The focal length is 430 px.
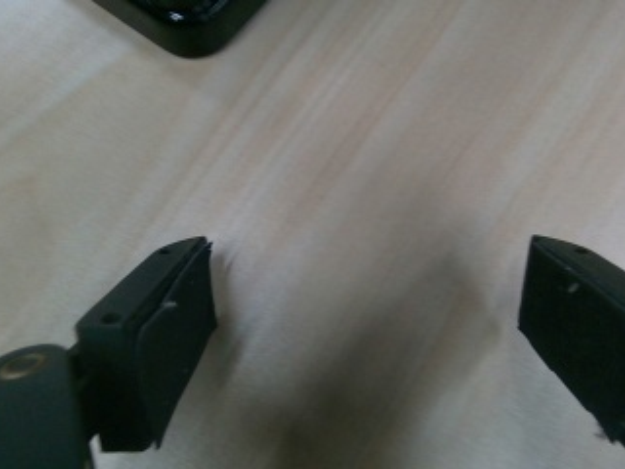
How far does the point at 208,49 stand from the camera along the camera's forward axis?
120 millimetres

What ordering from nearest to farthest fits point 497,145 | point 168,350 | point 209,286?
point 168,350
point 209,286
point 497,145

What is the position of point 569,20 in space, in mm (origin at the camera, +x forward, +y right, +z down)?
(133, 83, -69)

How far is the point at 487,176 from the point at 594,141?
37 millimetres

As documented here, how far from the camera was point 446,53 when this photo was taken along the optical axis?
0.127 meters

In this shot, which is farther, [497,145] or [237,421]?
[497,145]

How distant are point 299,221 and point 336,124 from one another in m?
0.031

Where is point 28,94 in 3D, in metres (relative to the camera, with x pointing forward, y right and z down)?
(0.117, -0.077, -0.038)

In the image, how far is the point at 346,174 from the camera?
0.116 meters

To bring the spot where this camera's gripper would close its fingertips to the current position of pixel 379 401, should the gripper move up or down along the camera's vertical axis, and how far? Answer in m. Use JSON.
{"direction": "down", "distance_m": 0.033}

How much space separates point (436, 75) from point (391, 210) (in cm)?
4.5

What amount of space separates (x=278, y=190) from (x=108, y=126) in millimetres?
49

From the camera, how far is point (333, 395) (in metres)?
0.103

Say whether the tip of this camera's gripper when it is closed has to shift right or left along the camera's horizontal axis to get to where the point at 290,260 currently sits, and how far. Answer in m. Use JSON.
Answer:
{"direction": "left", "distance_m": 0.019}

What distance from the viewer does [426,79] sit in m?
0.125

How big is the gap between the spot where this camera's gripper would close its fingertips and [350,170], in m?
0.025

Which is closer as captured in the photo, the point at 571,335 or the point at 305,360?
the point at 571,335

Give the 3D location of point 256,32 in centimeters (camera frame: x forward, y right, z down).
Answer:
(12.5, -1.6, -6.0)

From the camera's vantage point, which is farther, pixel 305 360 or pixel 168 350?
pixel 305 360

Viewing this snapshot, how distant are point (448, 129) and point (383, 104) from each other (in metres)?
0.020

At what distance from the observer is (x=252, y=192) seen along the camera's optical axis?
4.47 inches

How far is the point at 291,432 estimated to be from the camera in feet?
0.328

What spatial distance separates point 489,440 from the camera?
0.102 meters

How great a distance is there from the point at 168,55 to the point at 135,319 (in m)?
0.087

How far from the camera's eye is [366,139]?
0.119 m

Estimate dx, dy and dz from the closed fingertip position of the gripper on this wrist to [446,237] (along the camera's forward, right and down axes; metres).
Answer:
(0.000, 0.023, -0.007)

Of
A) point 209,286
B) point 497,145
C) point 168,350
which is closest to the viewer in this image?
point 168,350
